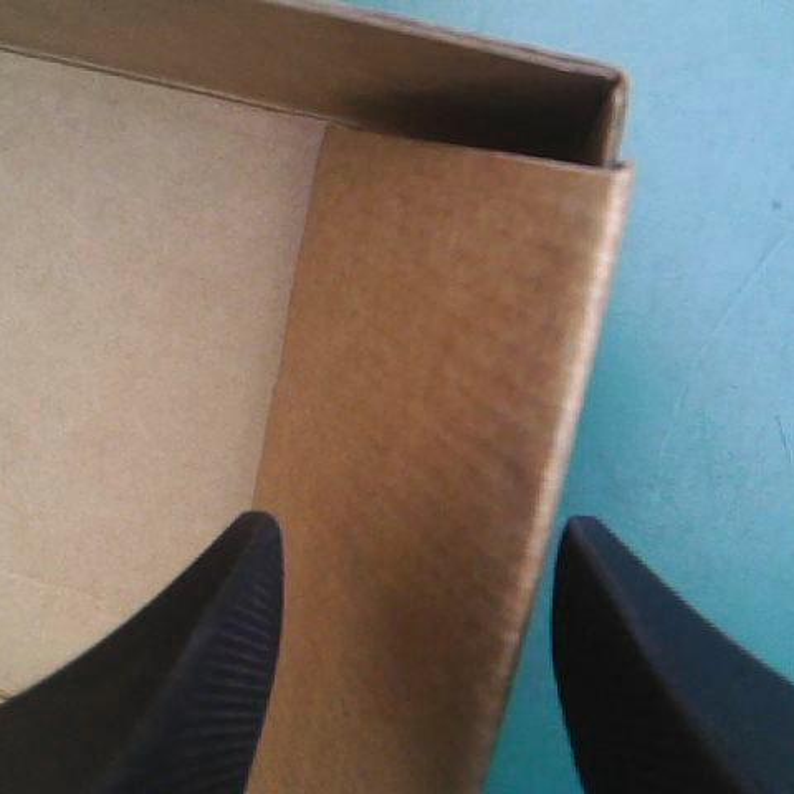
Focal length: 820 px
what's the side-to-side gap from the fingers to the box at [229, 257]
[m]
Just about 0.046 metres to the left.
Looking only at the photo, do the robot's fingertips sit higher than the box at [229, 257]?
No.
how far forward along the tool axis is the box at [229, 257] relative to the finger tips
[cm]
Approximately 9.7 centimetres.
